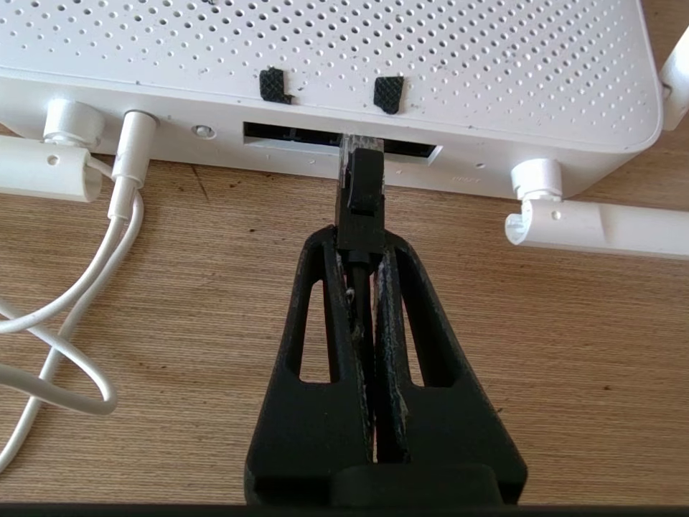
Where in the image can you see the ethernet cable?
(361, 209)

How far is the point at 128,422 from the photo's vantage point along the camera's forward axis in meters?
0.13

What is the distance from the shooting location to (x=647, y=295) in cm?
17.3

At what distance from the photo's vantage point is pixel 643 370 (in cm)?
16.3

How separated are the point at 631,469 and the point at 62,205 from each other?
0.20 meters

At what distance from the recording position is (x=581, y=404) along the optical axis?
155mm

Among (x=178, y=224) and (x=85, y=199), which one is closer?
(x=85, y=199)

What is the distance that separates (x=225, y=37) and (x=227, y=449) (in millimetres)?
114

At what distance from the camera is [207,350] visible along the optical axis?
0.14 meters

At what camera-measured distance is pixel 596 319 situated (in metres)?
0.17

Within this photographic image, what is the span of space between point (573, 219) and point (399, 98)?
6.4 centimetres

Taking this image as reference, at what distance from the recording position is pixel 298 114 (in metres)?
0.12

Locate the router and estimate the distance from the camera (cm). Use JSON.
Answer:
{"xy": [301, 65], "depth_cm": 12.6}

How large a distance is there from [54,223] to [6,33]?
0.05m

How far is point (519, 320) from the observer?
16.1 cm

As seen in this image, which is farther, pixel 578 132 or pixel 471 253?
pixel 471 253

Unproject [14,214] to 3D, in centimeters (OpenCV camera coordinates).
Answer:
(-10.1, -1.4, 13.7)

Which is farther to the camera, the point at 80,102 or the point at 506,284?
the point at 506,284

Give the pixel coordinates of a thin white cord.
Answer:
[77, 300]

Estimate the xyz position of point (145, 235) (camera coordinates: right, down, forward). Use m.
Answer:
(-0.062, -0.007, 0.143)
